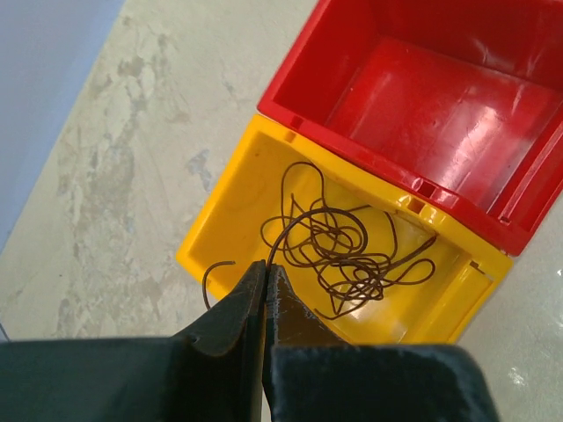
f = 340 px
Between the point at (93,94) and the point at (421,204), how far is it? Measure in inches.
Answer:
17.6
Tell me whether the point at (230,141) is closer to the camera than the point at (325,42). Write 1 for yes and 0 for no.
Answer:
0
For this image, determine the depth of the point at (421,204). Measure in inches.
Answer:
7.0
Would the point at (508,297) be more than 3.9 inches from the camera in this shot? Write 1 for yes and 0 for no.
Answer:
1
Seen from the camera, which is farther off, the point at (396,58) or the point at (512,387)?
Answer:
point at (396,58)
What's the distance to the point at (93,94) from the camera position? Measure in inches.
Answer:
17.6
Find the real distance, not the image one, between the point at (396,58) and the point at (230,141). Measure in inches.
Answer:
6.5
